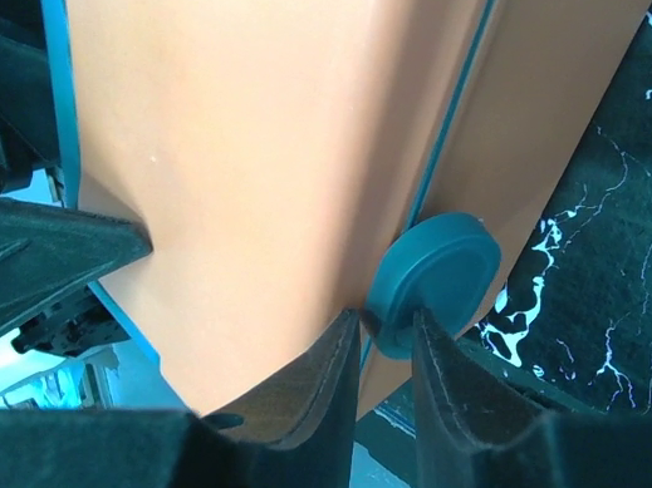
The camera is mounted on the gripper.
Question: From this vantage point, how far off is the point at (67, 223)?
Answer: 18.5cm, roughly.

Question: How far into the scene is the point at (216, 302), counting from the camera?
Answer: Close to 17.4cm.

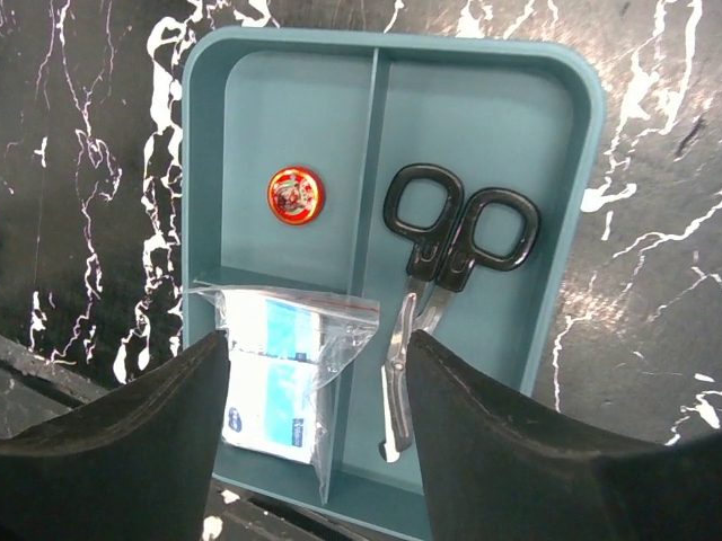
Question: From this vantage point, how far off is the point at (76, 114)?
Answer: 24.1cm, roughly.

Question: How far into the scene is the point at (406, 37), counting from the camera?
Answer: Close to 17.0cm.

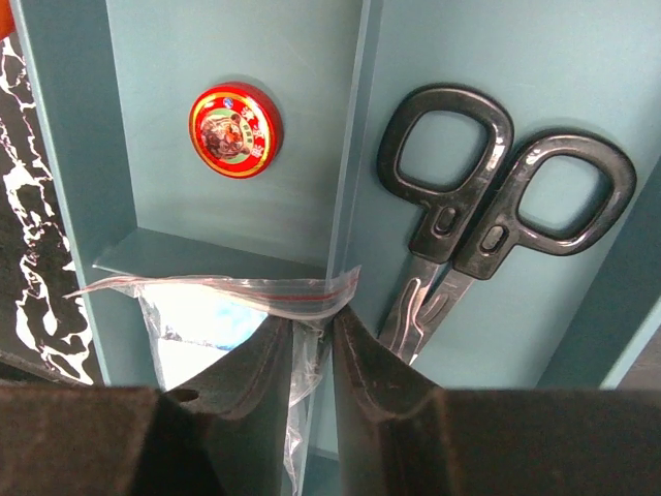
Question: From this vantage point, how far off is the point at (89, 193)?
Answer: 13.1cm, roughly.

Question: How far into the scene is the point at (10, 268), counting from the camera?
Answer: Close to 18.3cm.

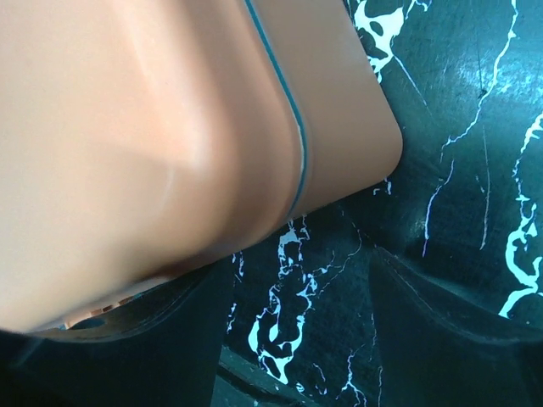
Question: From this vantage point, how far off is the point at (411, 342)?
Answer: 8.6cm, roughly.

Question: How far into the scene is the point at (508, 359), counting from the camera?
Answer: Close to 4.5cm.

